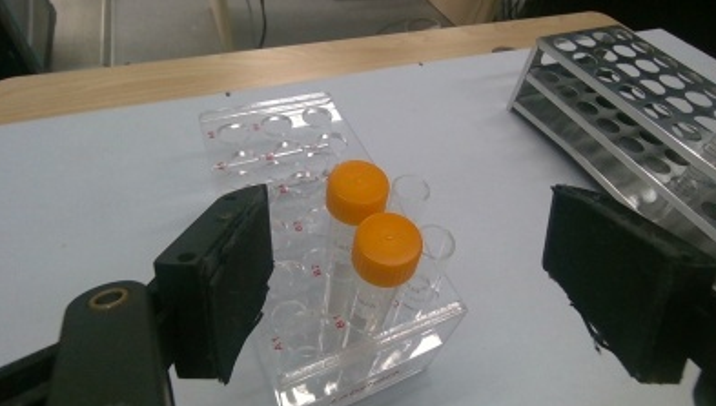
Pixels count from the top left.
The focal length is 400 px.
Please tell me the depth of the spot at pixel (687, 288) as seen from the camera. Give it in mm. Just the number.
64
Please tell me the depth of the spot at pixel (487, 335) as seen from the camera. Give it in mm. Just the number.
228
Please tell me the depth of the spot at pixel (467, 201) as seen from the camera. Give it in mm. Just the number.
297
